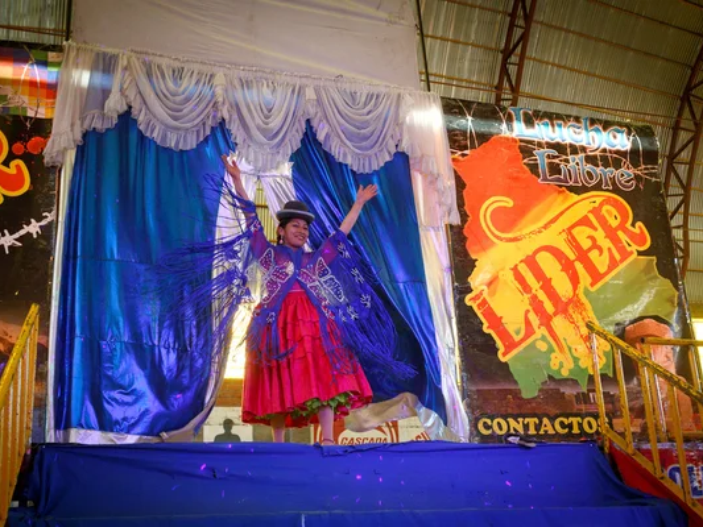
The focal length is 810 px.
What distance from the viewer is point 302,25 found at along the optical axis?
20.2 feet

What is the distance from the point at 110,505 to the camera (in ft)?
11.5

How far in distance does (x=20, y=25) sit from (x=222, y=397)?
5.21 m

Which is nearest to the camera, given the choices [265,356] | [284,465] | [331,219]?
[284,465]

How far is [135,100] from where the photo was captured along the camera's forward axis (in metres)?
5.41

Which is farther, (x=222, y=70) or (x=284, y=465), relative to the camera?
(x=222, y=70)

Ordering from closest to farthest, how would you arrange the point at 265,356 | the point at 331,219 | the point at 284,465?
the point at 284,465 < the point at 265,356 < the point at 331,219

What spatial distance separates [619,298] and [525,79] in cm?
586

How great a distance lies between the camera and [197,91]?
5604mm

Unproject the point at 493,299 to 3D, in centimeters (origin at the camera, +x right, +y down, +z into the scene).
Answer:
(105, 27, 602)

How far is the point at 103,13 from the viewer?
5.58m

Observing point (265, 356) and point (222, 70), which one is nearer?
point (265, 356)

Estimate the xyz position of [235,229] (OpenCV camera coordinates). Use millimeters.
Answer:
(-765, -222, 5341)

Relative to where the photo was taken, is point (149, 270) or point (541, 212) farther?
point (541, 212)

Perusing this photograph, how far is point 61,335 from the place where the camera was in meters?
4.81

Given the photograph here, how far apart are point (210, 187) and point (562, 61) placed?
748 centimetres

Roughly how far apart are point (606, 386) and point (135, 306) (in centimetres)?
343

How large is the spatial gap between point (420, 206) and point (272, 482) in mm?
2753

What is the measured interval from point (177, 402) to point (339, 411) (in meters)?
0.99

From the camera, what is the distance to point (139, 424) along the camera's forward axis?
4.78 m

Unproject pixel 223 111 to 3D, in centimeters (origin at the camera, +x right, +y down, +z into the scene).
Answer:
(-88, -105, 559)

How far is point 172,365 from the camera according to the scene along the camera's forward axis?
196 inches

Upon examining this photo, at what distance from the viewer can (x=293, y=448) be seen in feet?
13.0
